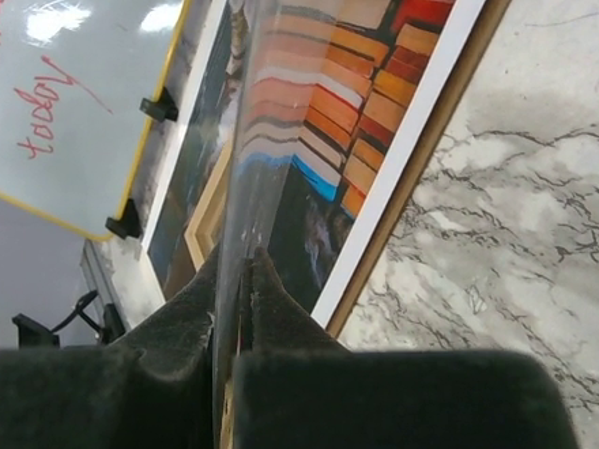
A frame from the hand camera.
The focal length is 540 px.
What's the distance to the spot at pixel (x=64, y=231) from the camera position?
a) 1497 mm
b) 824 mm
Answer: b)
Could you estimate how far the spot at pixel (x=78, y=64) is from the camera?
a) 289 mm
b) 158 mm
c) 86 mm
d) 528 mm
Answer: d)
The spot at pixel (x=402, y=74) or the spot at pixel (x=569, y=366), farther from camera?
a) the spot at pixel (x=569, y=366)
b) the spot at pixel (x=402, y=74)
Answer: b)
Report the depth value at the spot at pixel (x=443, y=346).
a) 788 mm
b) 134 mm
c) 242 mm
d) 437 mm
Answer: c)
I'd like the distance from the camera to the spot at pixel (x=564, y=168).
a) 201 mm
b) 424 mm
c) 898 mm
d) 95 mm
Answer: a)
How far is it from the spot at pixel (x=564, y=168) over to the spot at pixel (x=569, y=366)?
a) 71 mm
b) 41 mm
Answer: a)
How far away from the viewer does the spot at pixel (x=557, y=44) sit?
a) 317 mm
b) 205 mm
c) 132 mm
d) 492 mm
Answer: b)
